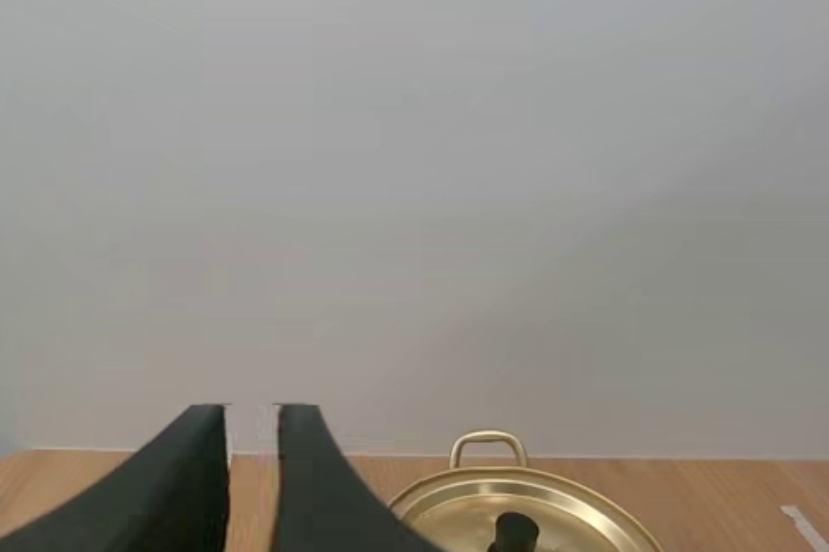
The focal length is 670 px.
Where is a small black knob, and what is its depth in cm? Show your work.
Pixel: (511, 551)
Endpoints: (491, 544), (535, 544)
Apparent size = 535 - 491 = 44 px
Actual size: about 2.4 cm
Depth = focal length * actual size / apparent size = 670 * 2.4 / 44 = 36.5 cm
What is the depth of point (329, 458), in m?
0.099
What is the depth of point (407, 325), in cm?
54.0
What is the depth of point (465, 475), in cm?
44.3
